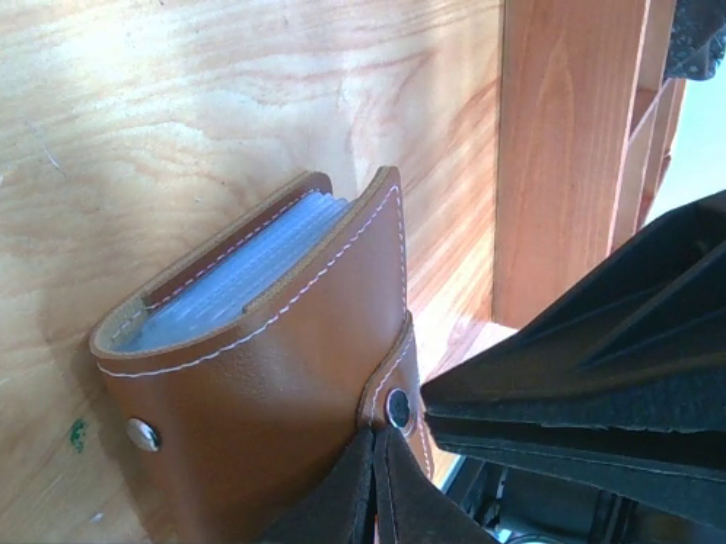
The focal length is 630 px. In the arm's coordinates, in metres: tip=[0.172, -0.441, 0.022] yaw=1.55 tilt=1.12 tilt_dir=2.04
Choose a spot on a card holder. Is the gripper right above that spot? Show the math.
Card holder: pixel (248, 393)
Going straight down, the gripper lands at: (373, 434)
Error right in the image ≈ -0.042 m
Error up in the image ≈ 0.030 m
Image right, in the arm's axes = (cos(yaw), sin(yaw)) = (cos(1.55), sin(1.55)) = (0.021, 1.000)
Image up, in the arm's axes = (-sin(yaw), cos(yaw)) = (-1.000, 0.021)
Move = error right × image right + error up × image up = -0.042 × (0.021, 1.000) + 0.030 × (-1.000, 0.021) = (-0.031, -0.041) m
Goal = tip + move = (0.172, -0.441) + (-0.031, -0.041) = (0.141, -0.482) m
Length of the move = √((-0.031)² + (-0.041)²) = 0.051 m
Lined up (within 0.02 m)? 0.051 ≥ 0.02, so no
